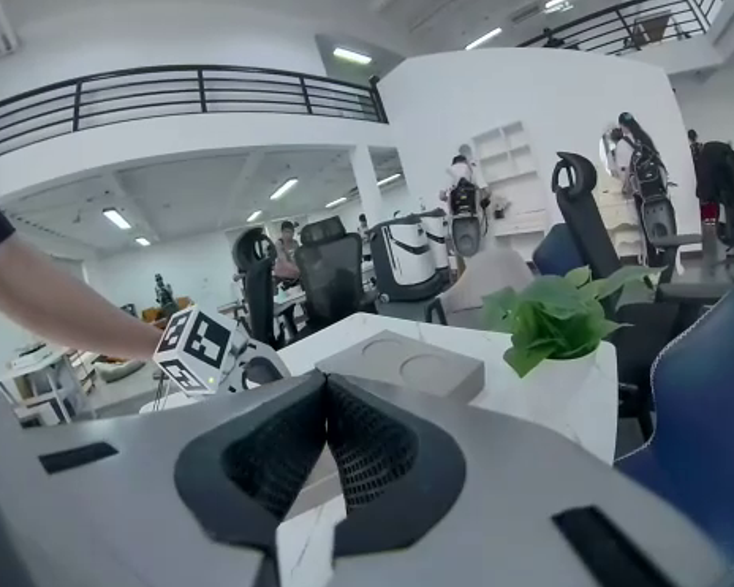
**Question:** which of the point at x=478, y=154 and the point at x=135, y=291 does the camera see from farther away
Answer in JSON.
**Answer:** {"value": "point at x=135, y=291"}

**Question:** Distance of the point at x=432, y=287 from camera < 20 ft? Answer in JSON.
**Answer:** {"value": true}

**Question:** Find the depth of the point at x=268, y=377. Answer in feet. Answer in JSON.
**Answer:** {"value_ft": 1.1}

**Question:** The point at x=168, y=340 — depth, in feet? Answer in JSON.
**Answer:** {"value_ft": 0.7}

